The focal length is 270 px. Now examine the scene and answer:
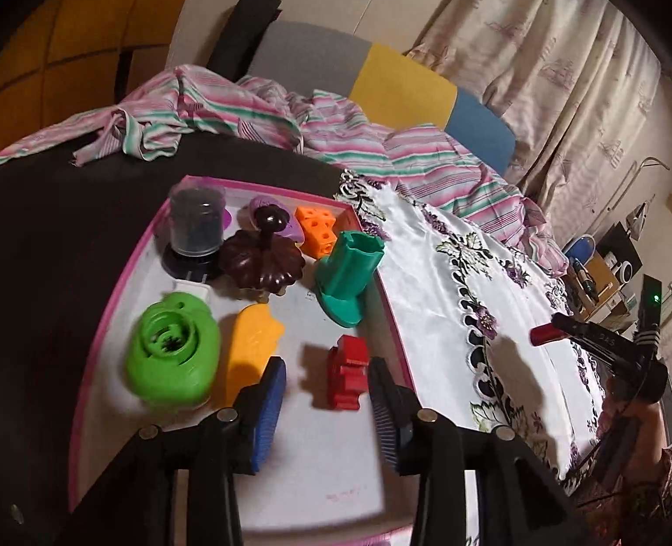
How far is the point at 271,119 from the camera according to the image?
0.485 meters

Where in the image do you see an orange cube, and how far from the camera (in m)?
(317, 230), 0.254 m

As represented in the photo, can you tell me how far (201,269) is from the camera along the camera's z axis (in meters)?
0.183

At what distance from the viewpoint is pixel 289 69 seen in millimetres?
730

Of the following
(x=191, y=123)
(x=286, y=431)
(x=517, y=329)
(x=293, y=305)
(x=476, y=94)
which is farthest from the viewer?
(x=476, y=94)

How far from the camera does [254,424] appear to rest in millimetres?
70

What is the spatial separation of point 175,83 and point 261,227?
0.516 meters

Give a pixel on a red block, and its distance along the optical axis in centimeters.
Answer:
(348, 377), 14.5 centimeters

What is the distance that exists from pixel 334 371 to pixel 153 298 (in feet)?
0.453

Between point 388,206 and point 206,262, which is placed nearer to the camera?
point 206,262

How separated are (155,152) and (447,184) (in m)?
0.695

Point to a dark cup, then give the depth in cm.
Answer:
(197, 227), 16.6 cm

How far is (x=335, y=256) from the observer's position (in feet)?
0.659

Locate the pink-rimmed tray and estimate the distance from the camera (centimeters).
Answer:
(114, 302), 12.1 centimeters

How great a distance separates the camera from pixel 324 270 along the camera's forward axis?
0.216 metres

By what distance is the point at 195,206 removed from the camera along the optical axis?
0.158m

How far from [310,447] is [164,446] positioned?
3.89 inches

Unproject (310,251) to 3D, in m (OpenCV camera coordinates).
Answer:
(-0.024, -0.020, 0.250)

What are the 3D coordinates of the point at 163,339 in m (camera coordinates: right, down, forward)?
(-0.088, 0.033, 0.115)

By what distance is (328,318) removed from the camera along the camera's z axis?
207mm

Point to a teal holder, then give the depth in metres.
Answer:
[348,276], 0.202 metres
